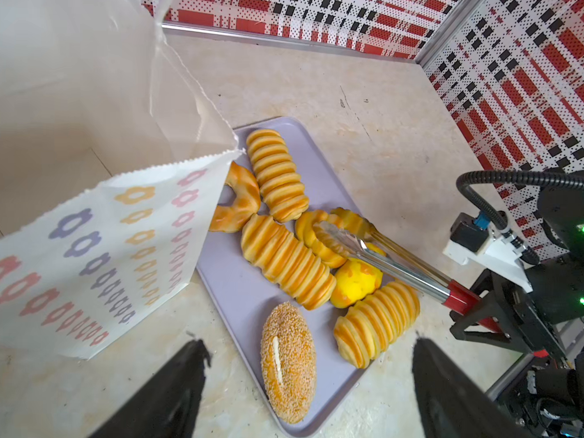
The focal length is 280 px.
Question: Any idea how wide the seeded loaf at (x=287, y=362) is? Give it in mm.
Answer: about 60 mm

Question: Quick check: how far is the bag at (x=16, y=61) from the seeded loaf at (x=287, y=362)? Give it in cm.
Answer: about 35.2 cm

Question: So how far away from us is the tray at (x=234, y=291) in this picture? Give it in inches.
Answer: about 13.9 in

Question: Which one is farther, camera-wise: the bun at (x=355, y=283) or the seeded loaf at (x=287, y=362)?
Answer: the bun

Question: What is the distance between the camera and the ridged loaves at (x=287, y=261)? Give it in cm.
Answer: about 35.6 cm

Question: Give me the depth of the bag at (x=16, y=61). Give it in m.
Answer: about 0.227 m

